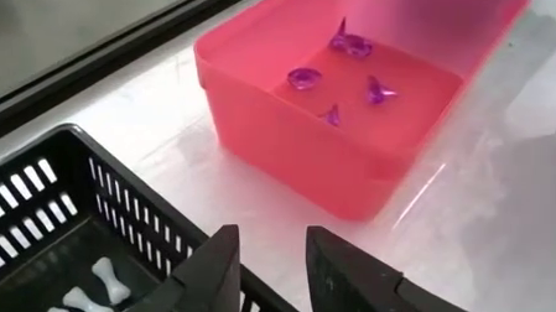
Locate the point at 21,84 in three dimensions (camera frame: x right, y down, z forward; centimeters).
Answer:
(-17.6, -4.9, 26.0)

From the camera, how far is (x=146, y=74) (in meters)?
0.298

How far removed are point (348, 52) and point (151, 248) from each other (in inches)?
8.67

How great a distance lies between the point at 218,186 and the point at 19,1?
2.388 meters

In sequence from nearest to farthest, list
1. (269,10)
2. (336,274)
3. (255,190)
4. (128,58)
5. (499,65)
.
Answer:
(336,274) < (255,190) < (269,10) < (128,58) < (499,65)

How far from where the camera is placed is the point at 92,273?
0.186 m

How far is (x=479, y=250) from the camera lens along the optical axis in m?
0.214

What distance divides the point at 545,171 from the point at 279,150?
0.539 feet

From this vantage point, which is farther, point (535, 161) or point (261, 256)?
point (535, 161)

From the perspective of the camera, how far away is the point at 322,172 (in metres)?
0.201

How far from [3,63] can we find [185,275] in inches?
80.51

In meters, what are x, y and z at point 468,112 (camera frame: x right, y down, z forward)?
(0.128, -0.029, 0.286)

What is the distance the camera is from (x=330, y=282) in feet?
0.281

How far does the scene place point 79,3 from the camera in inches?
80.12

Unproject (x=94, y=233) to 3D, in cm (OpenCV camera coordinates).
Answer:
(-9.6, 4.1, 20.1)

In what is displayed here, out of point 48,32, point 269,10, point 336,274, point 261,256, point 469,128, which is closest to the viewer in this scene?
point 336,274

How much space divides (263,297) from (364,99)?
0.185 meters

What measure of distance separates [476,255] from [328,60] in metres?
0.172

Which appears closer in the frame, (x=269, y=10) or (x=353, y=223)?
(x=353, y=223)

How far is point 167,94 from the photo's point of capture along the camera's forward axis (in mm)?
284

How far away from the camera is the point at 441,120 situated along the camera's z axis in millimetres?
185

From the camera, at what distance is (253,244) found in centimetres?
20.8

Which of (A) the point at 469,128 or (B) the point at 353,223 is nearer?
(B) the point at 353,223
